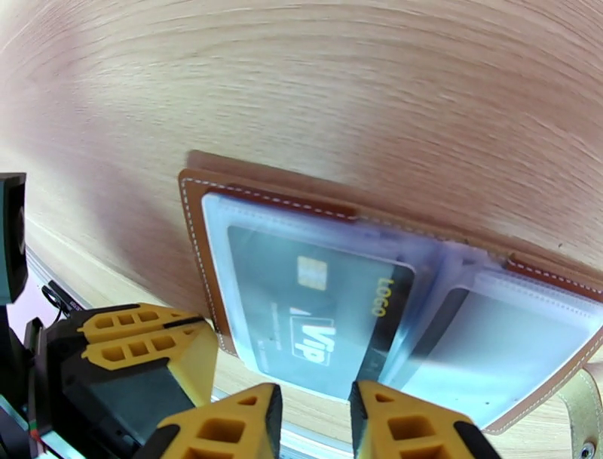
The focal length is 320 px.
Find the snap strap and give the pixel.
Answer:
(584, 411)

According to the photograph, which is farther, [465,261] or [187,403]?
[187,403]

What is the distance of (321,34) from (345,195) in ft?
0.14

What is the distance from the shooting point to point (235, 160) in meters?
0.09

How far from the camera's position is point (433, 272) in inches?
3.06

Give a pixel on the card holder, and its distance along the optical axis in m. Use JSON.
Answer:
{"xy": [197, 226], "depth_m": 0.109}

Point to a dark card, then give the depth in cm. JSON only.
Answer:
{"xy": [316, 309], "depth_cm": 9.9}

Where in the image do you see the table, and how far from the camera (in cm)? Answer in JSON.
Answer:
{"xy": [378, 90], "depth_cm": 6.4}

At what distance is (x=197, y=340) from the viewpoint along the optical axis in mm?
123

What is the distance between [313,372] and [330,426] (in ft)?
0.32

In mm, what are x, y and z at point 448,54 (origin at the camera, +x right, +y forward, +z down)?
(28, 53, -38)

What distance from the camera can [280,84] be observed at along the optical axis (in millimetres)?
71

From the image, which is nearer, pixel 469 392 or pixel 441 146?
pixel 441 146

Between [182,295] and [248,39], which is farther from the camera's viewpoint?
[182,295]

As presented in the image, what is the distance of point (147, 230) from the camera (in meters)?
0.13

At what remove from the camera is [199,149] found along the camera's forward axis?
9.2 cm

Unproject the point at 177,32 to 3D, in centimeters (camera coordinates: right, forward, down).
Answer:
(-3.9, 7.0, -5.9)

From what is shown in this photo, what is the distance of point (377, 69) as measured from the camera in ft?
0.20

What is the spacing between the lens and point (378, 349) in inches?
3.91

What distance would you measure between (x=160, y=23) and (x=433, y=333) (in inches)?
4.92

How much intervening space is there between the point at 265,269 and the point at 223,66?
61 millimetres
